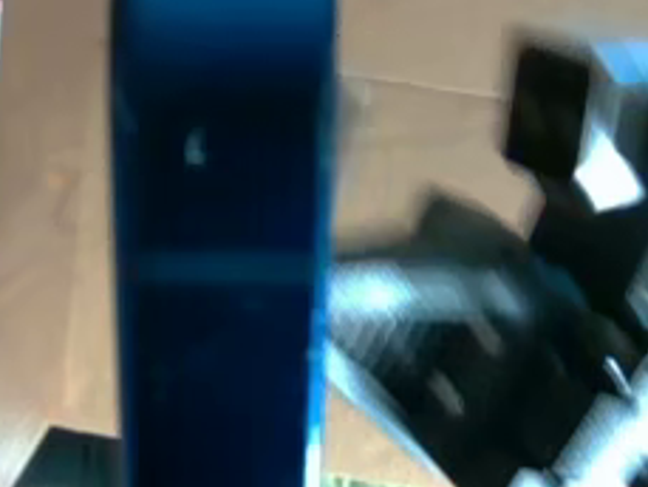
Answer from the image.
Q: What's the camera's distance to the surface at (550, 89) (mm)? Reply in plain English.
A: The estimated depth of the surface at (550, 89) from the camera is 262 millimeters.
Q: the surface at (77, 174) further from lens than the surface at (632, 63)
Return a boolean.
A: True
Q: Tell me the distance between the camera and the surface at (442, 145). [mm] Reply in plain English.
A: The surface at (442, 145) lies at roughly 885 millimeters from the camera.
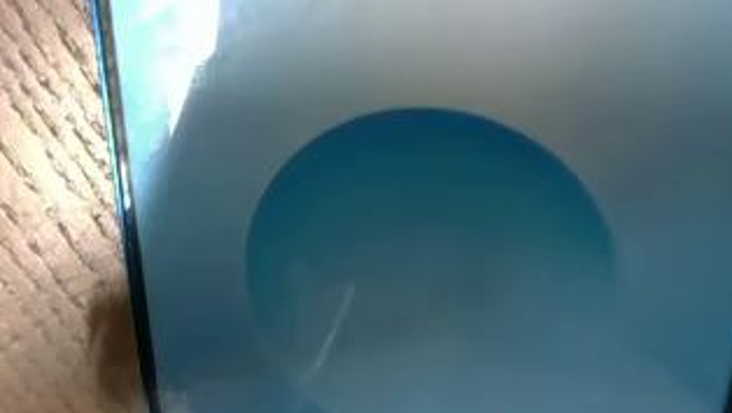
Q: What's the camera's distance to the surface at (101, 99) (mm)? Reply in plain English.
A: The estimated depth of the surface at (101, 99) from the camera is 95 millimeters.
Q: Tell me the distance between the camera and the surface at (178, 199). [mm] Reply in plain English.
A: The surface at (178, 199) lies at roughly 94 millimeters from the camera.
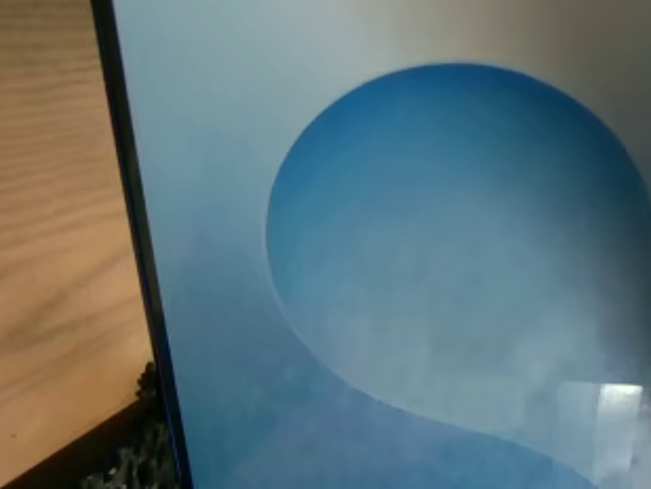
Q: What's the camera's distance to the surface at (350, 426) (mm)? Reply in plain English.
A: The estimated depth of the surface at (350, 426) from the camera is 88 millimeters.
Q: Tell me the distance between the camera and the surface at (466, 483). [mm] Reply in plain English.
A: The surface at (466, 483) lies at roughly 88 millimeters from the camera.
